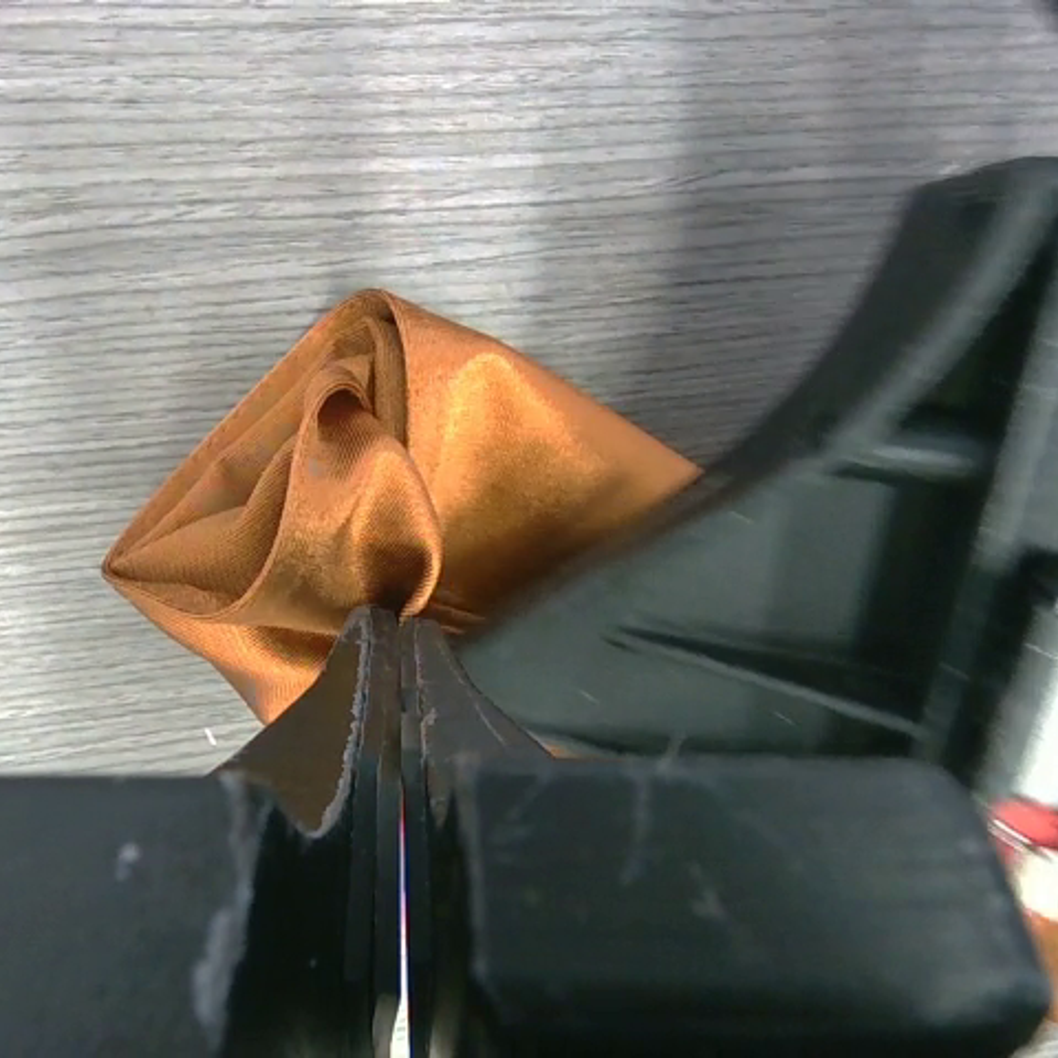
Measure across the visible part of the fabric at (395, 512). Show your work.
Actual span ≈ 7.9 cm
Opposite edges: (234, 681), (536, 367)
Apparent span = sqrt((536 - 234)^2 + (681 - 367)^2) = 436 px
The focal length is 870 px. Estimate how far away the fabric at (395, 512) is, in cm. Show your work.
Depth = focal length * actual span / apparent span = 870 * 7.9 / 436 = 15.8 cm
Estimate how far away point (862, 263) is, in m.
0.185
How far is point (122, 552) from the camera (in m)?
0.164
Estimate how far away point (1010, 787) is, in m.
0.111
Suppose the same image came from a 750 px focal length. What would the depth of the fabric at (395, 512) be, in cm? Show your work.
Depth = focal length * actual span / apparent span = 750 * 7.9 / 436 = 13.6 cm
